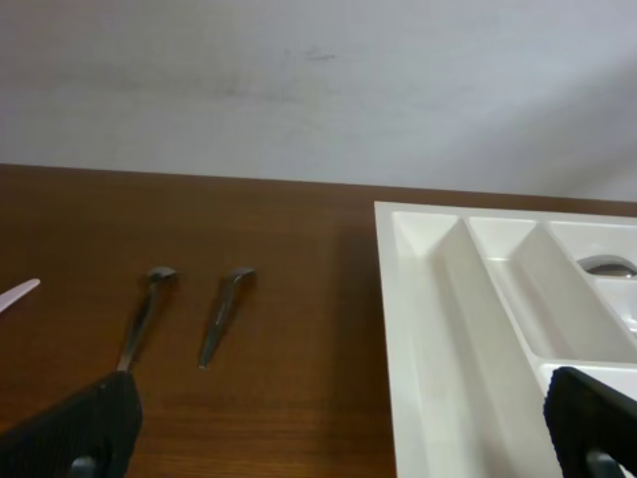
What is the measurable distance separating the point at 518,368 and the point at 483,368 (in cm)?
4.5

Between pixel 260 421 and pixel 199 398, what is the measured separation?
4.7 centimetres

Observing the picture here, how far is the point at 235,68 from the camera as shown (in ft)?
1.848

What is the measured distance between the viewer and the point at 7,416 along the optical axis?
0.285 metres

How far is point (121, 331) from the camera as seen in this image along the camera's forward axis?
1.160 feet

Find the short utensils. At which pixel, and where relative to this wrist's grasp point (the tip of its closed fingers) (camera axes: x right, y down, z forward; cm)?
(142,319), offset (-15.1, 3.3, 27.1)

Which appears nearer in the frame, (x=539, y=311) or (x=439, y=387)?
(x=439, y=387)

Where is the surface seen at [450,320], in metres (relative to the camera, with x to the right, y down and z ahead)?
(0.115, 0.071, 0.367)

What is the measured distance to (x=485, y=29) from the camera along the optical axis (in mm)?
519

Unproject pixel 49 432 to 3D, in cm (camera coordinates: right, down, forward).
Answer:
(-4.3, 3.1, 7.1)

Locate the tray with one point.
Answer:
(418, 306)

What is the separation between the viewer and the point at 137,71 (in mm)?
576

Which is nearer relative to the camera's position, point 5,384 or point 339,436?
point 339,436

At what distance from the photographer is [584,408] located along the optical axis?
0.078 metres

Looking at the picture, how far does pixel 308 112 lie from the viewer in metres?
0.582

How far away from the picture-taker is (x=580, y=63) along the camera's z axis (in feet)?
1.727

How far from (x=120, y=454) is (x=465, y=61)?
0.570 m

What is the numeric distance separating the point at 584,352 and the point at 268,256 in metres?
0.299

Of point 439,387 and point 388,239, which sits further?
point 388,239
